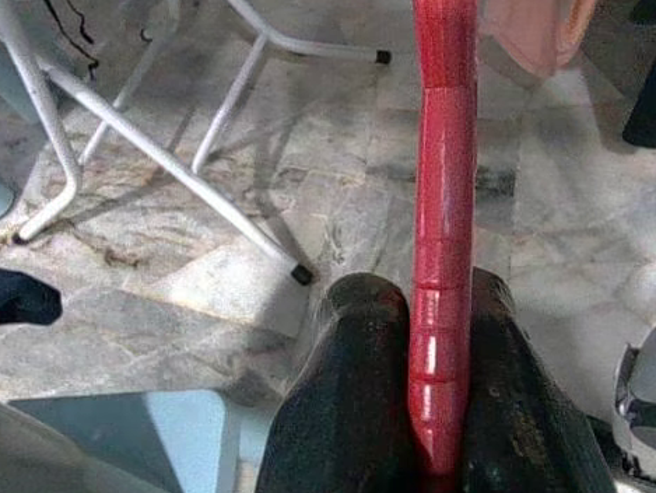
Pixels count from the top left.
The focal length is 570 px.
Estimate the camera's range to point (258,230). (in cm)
90.0
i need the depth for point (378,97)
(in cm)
106.9
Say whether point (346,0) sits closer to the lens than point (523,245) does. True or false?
False
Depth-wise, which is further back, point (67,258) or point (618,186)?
point (67,258)
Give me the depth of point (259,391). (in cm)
84.4
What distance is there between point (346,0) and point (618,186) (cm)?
70.1
